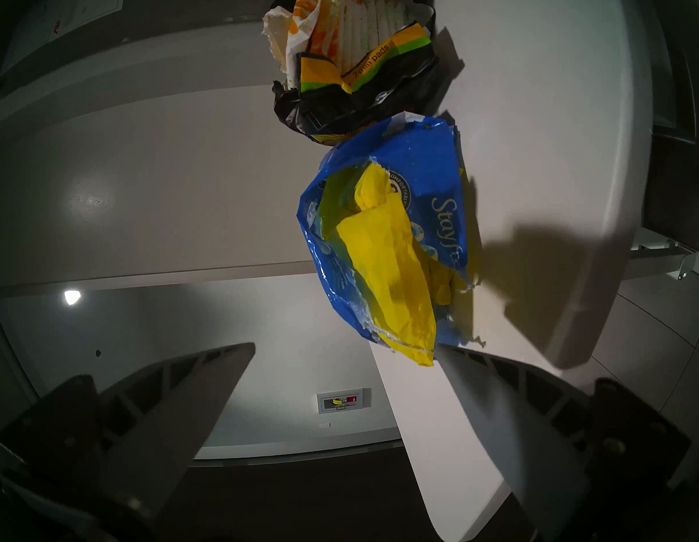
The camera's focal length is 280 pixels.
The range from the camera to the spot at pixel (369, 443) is 1.202 metres.
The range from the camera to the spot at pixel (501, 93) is 0.128 metres.
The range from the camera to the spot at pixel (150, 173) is 0.621 metres.
